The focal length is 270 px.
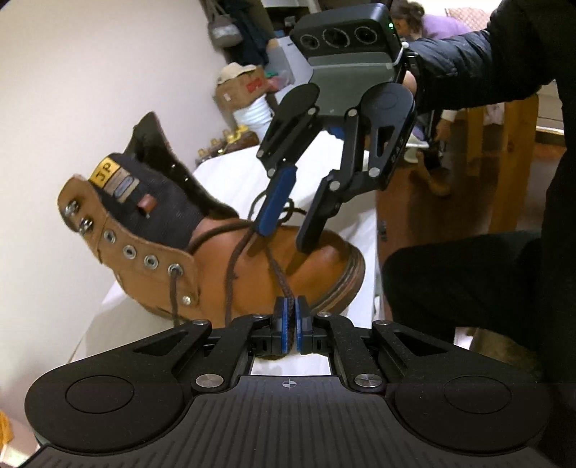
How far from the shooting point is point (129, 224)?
0.628 feet

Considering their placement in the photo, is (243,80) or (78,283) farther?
(243,80)

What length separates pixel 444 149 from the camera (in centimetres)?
137.1

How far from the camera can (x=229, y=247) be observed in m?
0.207

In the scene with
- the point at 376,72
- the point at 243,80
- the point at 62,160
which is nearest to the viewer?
the point at 376,72

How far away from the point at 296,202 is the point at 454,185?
1.183 m

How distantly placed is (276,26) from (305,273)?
123.87 inches

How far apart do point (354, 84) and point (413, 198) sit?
1.157 m

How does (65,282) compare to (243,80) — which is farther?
(243,80)

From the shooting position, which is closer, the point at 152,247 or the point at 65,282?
the point at 152,247

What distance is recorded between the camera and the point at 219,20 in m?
1.587

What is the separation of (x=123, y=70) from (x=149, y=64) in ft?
0.669

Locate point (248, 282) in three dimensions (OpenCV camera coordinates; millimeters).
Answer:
(-29, 34, 192)

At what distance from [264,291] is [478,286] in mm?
335

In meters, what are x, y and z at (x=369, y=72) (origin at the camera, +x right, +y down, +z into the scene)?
(0.065, -0.130, 0.179)

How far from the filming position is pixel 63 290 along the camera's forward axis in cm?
104.3

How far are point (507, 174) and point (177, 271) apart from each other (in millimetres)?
836

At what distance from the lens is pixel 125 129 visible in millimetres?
1294

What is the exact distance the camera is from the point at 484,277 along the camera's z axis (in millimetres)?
320

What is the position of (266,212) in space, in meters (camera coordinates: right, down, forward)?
(-0.016, -0.018, 0.207)

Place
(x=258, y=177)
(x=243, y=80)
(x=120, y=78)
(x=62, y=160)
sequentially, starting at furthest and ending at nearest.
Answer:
1. (x=243, y=80)
2. (x=120, y=78)
3. (x=62, y=160)
4. (x=258, y=177)

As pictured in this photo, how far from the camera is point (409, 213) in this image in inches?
45.03

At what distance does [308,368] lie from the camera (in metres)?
0.175
